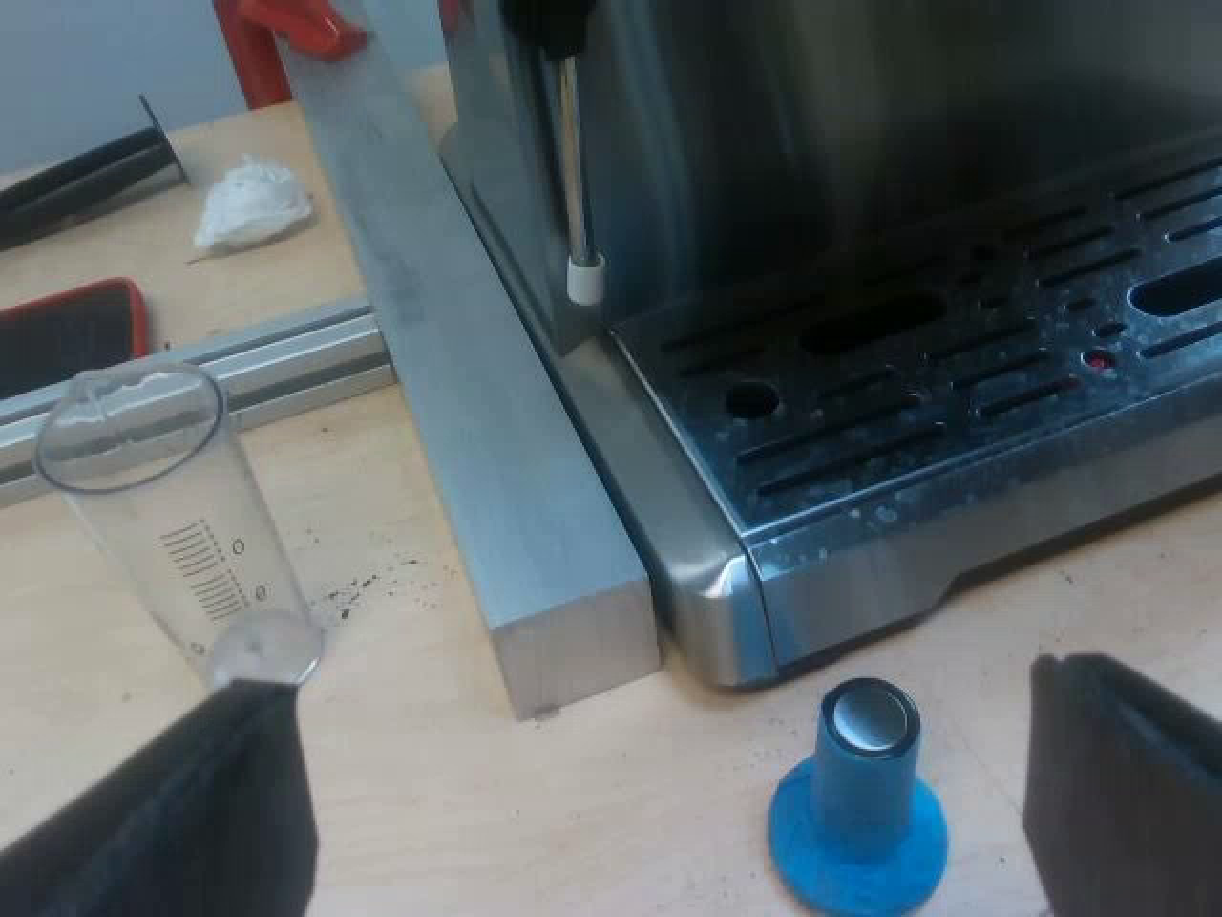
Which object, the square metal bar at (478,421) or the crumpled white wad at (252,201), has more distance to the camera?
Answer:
The crumpled white wad.
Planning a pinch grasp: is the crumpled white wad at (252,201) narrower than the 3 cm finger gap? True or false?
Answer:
False.
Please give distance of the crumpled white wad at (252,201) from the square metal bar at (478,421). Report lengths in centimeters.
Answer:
23.7 cm.
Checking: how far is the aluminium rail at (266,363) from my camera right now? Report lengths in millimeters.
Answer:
476 mm.
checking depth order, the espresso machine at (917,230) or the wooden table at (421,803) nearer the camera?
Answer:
The wooden table.
